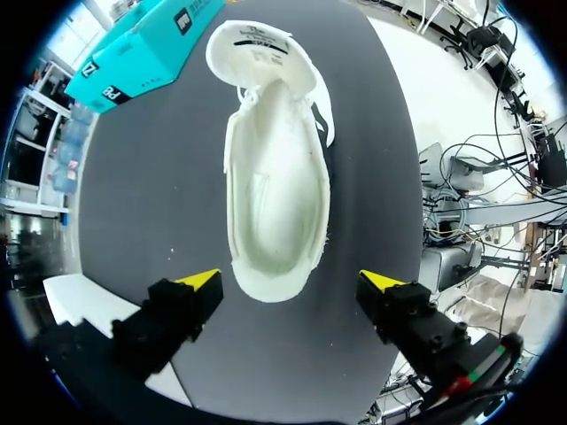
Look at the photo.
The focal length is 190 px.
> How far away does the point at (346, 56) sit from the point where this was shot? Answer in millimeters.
Roughly 238 millimeters
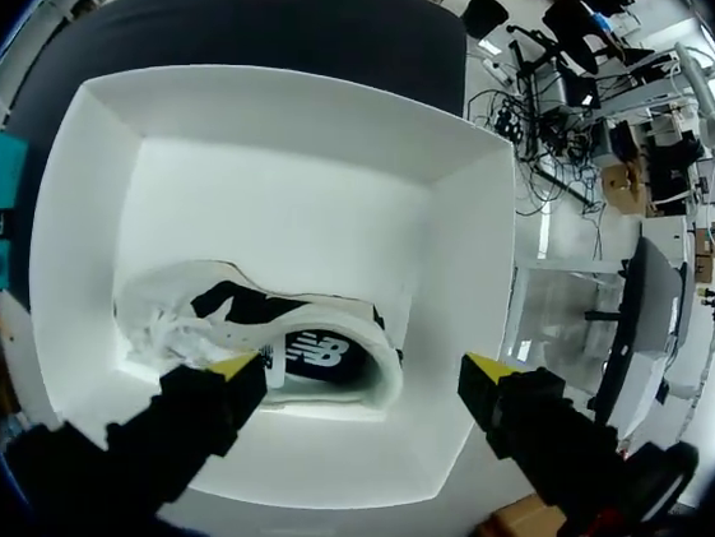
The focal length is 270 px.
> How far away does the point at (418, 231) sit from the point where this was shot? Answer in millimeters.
Roughly 295 millimeters
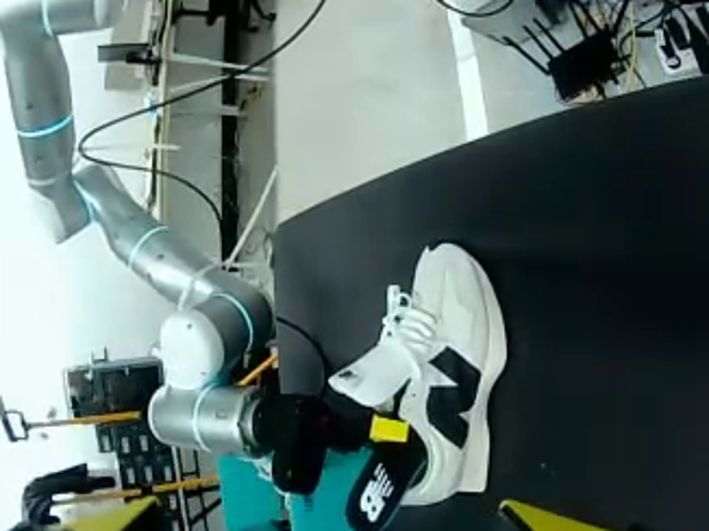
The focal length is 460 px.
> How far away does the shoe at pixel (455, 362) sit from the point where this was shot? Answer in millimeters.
Roughly 451 millimeters
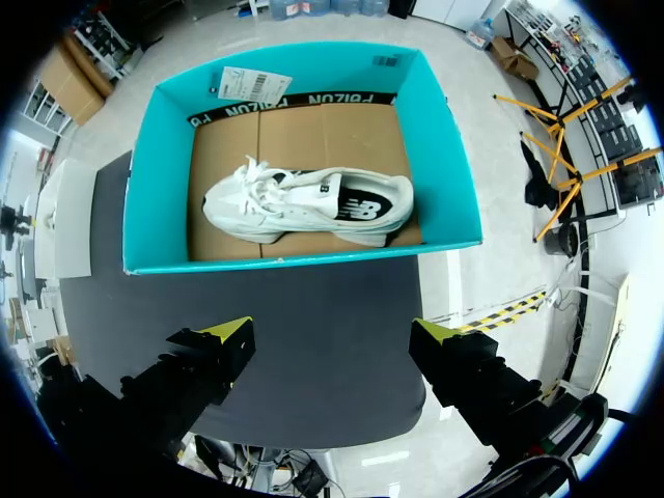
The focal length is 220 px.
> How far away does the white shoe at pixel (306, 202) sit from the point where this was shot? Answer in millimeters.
Roughly 233 millimeters
